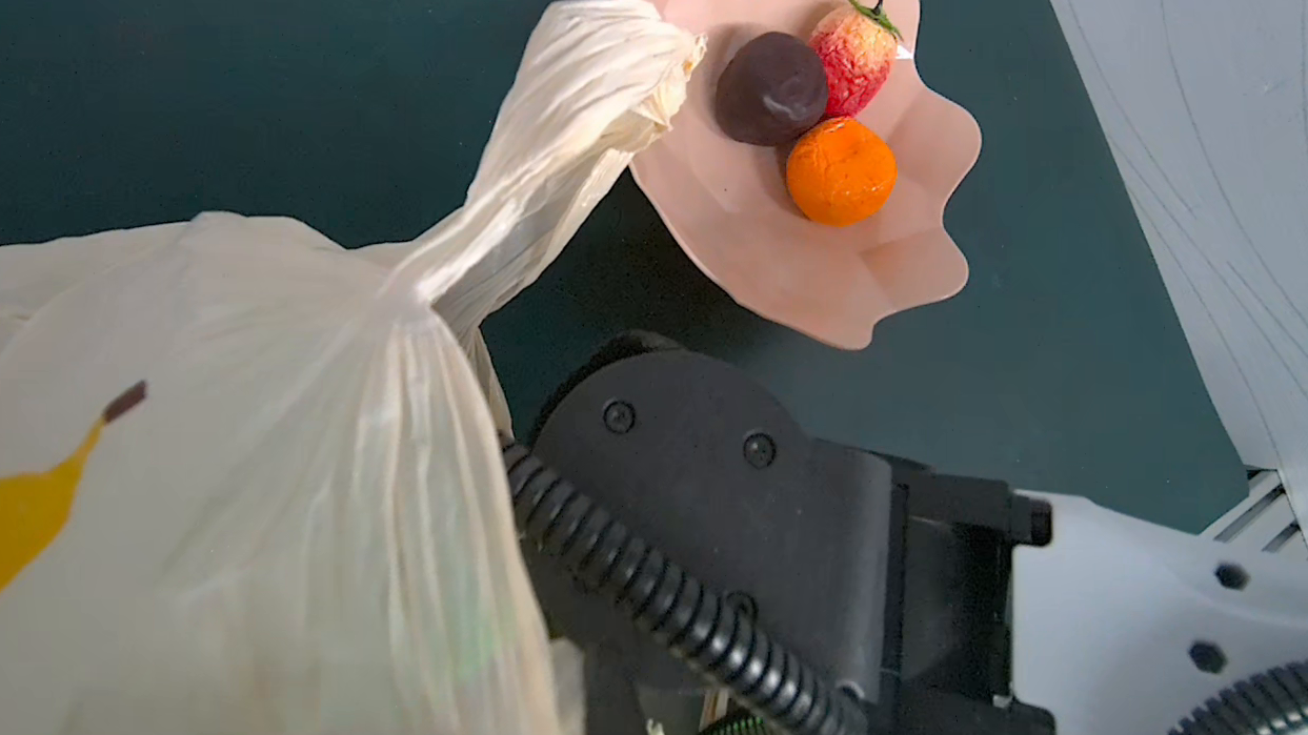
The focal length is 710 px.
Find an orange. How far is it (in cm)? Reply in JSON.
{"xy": [839, 164], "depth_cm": 38.3}
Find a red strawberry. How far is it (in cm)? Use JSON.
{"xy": [853, 41], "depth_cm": 38.1}
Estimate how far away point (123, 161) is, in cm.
28.7
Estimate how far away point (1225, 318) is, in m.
0.59
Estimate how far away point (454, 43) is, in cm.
36.2
